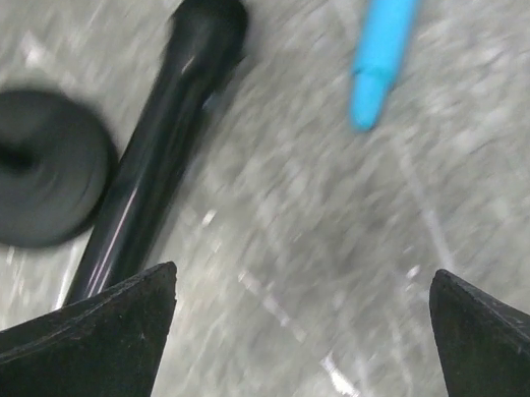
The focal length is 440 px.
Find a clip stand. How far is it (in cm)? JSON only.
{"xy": [24, 154], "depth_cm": 26.4}
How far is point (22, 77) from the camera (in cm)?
29.2
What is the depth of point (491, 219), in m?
0.309
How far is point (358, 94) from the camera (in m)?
0.286
